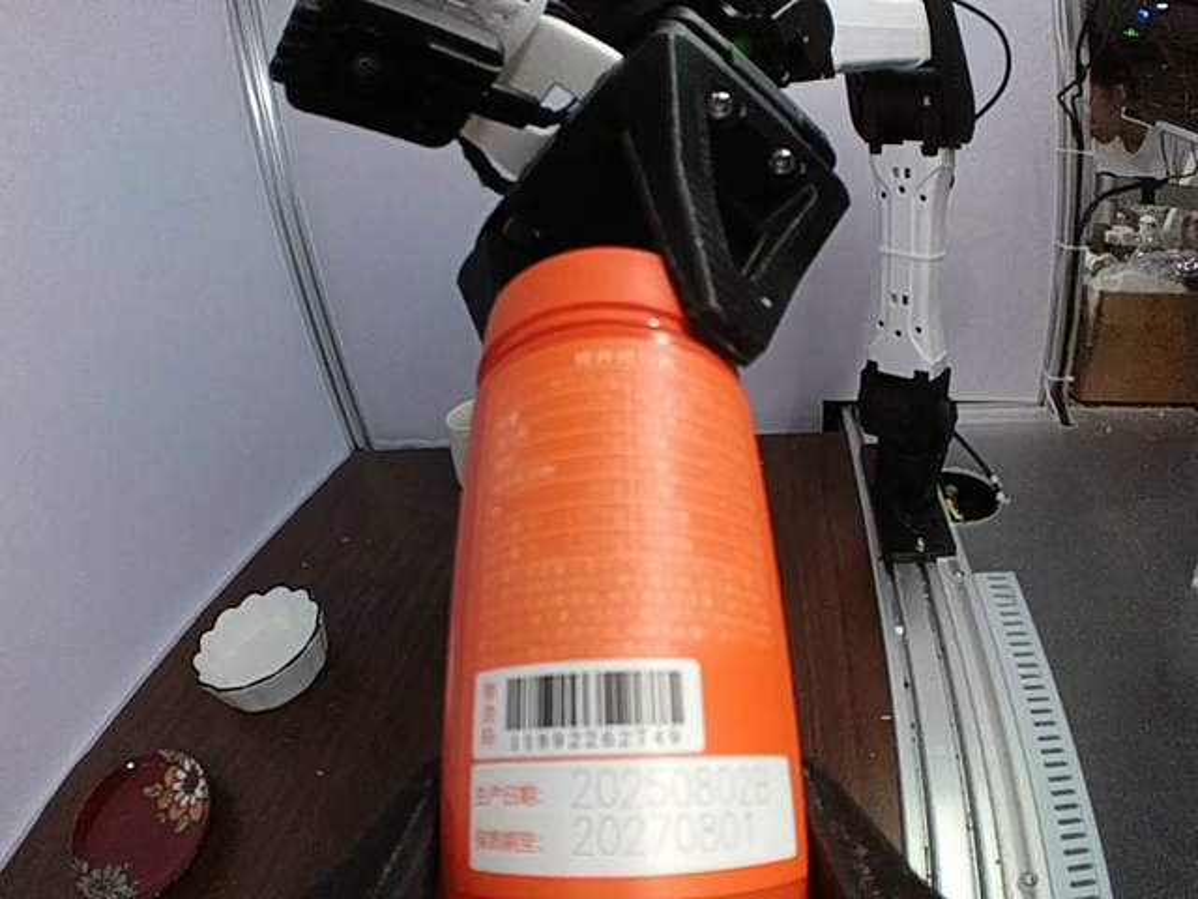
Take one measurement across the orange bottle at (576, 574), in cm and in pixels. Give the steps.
Actual size ≈ 4.6 cm
Edges: (455, 574), (775, 574)
Apparent size = 775 − 455 = 320 px
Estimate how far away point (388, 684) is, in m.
0.49
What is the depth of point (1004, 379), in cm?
70.0
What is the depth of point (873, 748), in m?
0.37
